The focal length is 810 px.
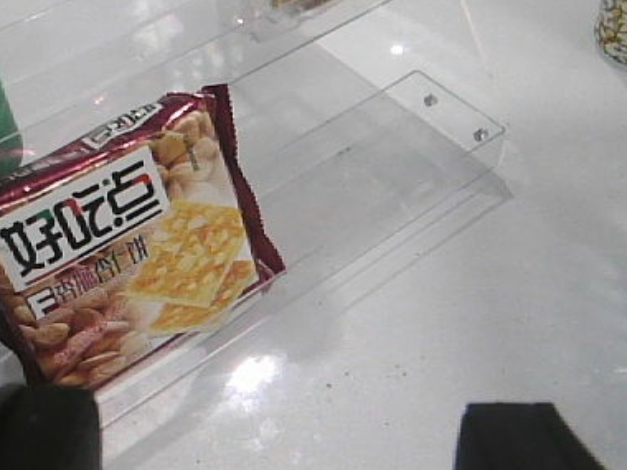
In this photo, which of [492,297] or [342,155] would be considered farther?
[342,155]

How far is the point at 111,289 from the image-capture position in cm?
37.2

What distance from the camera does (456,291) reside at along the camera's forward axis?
1.513ft

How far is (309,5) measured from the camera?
1.445ft

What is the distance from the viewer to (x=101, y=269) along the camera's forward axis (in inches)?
14.36

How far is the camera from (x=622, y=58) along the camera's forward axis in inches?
23.05

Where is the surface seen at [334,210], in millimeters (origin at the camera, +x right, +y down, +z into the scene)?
(13, -15, 500)

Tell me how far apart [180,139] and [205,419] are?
142mm

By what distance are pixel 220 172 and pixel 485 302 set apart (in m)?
0.17

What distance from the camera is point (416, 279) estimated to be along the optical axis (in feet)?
1.53

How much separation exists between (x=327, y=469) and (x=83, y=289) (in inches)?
5.69

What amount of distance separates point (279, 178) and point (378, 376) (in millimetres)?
156

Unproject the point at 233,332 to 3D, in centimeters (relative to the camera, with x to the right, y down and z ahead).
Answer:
(-4.4, 5.3, 43.9)

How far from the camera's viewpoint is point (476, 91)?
57.6cm

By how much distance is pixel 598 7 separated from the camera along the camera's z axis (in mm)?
636

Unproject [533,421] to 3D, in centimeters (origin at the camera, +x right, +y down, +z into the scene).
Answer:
(2.8, 2.4, 10.5)

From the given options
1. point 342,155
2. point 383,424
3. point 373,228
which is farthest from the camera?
point 342,155

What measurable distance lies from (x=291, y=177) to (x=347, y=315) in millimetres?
113

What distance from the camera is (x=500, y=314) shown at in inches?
17.76

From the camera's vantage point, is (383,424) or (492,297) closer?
(383,424)

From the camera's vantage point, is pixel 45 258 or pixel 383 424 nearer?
pixel 45 258

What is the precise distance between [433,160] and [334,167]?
2.54 inches

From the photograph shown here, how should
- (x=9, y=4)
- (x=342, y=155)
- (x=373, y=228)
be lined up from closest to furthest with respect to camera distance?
(x=373, y=228), (x=342, y=155), (x=9, y=4)
